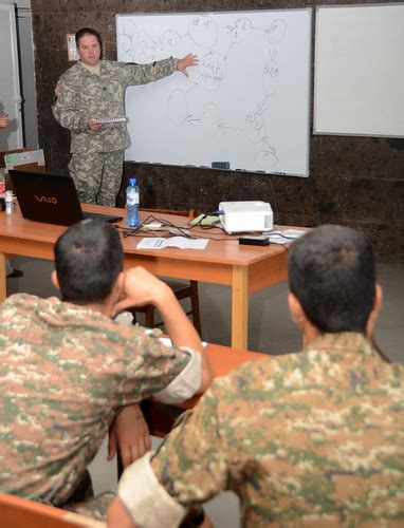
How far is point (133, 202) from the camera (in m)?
4.535
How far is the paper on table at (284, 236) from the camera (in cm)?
424.8
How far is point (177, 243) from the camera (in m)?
4.125
